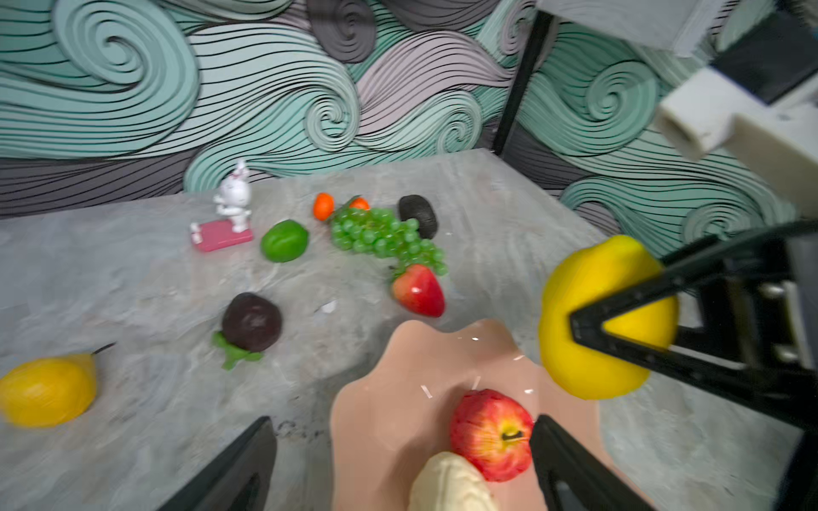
Always grabbing the rightmost remaining item in view, which of the yellow fruit located at 603,268 or the dark round fruit located at 251,322 gets picked second?
Options: the dark round fruit | the yellow fruit
Answer: the dark round fruit
Someone behind the camera has a finger on the yellow fruit located at 603,268. Should I tell them to slide it right or left to reach the dark round fruit located at 251,322?
Options: left | right
Answer: left
If a ripple spread out evenly in all directions from the camera, which object would it pass second, the yellow fruit located at 603,268 or the dark round fruit located at 251,322?
Options: the yellow fruit | the dark round fruit
Answer: the dark round fruit
